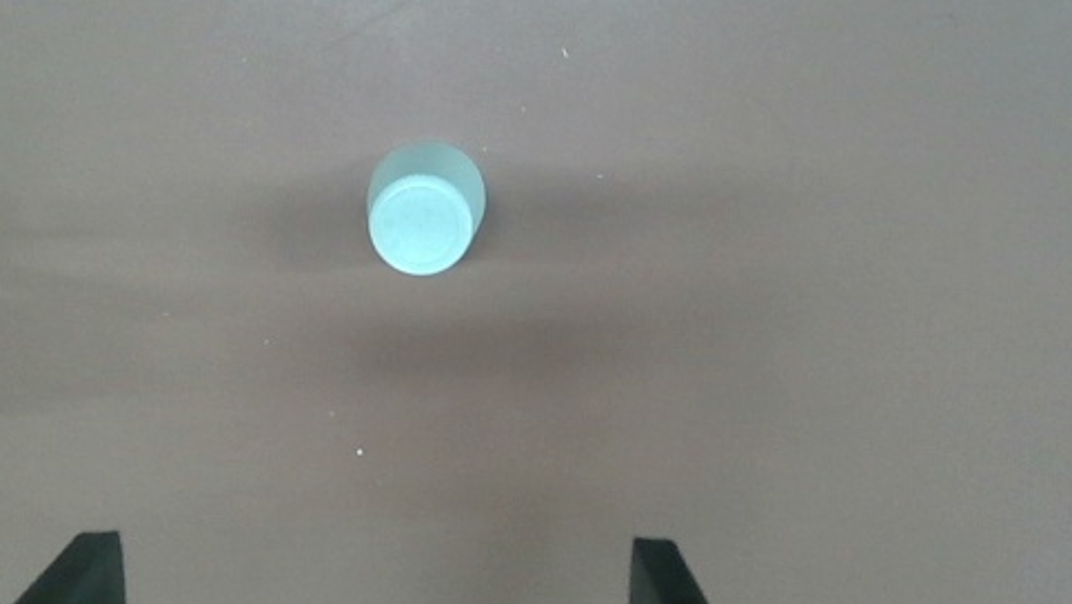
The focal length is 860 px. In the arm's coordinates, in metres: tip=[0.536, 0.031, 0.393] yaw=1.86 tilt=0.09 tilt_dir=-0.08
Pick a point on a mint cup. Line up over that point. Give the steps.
Mint cup: at (425, 209)
Going straight down, the gripper lands at: (435, 241)
Error right in the image ≈ -0.005 m
Error up in the image ≈ 0.017 m
Image right, in the arm's axes = (cos(yaw), sin(yaw)) = (cos(1.86), sin(1.86)) = (-0.285, 0.958)
Image up, in the arm's axes = (-sin(yaw), cos(yaw)) = (-0.958, -0.285)
Move = error right × image right + error up × image up = -0.005 × (-0.285, 0.958) + 0.017 × (-0.958, -0.285) = (-0.015, -0.010) m
Target = tip + move = (0.536, 0.031) + (-0.015, -0.010) = (0.521, 0.021) m
Length of the move = √((-0.015)² + (-0.010)²) = 0.018 m
Already lined up (within 0.02 m)? 0.018 < 0.02, so yes
